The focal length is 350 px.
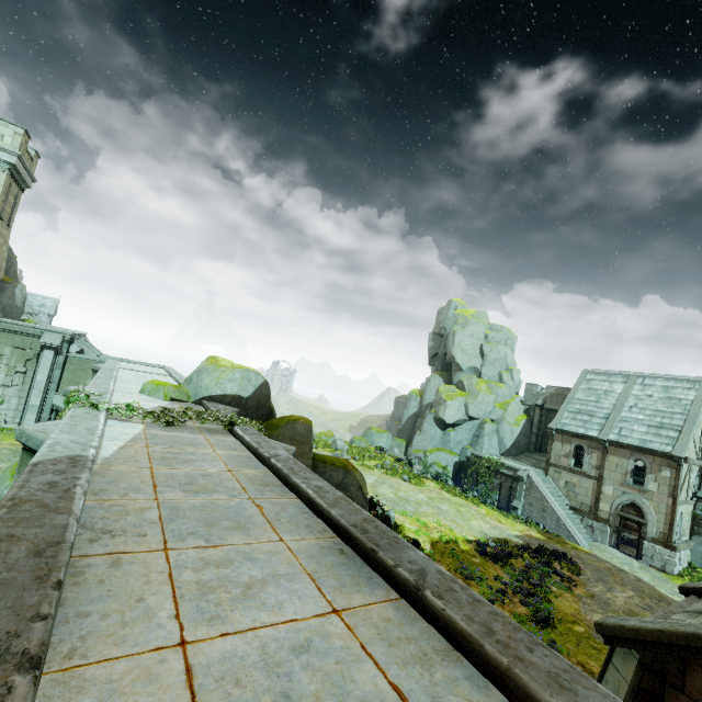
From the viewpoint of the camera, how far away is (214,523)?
436 cm

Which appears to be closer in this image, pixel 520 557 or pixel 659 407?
pixel 520 557

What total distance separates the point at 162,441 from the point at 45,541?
4.75 meters

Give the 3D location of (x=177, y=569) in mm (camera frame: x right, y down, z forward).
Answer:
(-1642, 2066, 3314)

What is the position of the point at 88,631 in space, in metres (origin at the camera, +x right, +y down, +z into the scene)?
(-1.83, 1.95, 2.45)

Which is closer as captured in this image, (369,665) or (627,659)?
(369,665)

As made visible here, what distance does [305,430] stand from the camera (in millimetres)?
13844

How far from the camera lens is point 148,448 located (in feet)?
22.4

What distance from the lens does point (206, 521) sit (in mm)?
4371

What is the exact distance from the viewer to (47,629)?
2.14m

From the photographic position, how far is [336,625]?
9.89 ft

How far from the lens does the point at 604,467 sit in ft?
87.1

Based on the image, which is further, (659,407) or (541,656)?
(659,407)

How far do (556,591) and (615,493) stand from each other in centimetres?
1277

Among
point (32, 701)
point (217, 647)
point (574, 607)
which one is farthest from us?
point (574, 607)

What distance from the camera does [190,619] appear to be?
9.01ft

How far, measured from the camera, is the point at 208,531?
4.14 meters

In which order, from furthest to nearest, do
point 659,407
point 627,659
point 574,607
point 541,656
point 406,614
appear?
point 659,407, point 574,607, point 627,659, point 406,614, point 541,656

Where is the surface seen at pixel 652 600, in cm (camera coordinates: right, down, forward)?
(1584, 1313, 1847)

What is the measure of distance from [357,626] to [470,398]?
35106 mm

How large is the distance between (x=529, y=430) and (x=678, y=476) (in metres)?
13.5

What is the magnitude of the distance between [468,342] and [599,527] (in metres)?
20.8

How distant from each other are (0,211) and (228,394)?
19.8 meters
